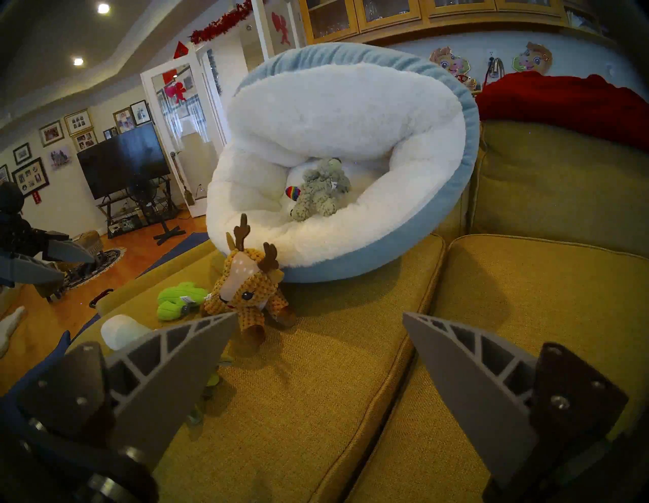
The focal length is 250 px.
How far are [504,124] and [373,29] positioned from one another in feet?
4.778

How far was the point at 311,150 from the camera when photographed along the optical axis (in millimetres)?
414

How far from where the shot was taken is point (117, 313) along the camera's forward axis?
46.6 centimetres

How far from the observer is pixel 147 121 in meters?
3.563

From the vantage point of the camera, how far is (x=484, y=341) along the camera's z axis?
0.074 m

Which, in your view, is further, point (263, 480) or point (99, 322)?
point (99, 322)

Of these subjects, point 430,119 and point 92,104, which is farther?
point 92,104

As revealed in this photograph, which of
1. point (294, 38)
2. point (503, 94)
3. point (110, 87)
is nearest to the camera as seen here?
point (503, 94)

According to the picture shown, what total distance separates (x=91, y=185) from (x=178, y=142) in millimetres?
1840

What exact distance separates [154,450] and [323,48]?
403mm

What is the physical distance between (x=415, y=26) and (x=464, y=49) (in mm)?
398

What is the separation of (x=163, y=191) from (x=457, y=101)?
438.4 cm

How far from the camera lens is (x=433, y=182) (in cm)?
28.1

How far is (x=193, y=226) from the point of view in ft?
10.396

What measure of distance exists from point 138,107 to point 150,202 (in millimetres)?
1741

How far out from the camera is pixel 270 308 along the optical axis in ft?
1.116

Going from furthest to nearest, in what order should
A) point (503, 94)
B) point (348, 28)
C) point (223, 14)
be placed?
point (223, 14), point (348, 28), point (503, 94)

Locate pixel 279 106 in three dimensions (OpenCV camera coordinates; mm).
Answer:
(-62, -217, 358)

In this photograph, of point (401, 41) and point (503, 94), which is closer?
point (503, 94)

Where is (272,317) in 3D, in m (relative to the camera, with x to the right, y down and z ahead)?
(-0.070, 0.100, 0.357)

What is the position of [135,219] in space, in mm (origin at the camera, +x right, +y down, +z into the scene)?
(-2993, -484, 3688)

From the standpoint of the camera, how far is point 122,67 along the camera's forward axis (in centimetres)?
273.3

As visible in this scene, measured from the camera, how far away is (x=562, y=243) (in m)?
0.359
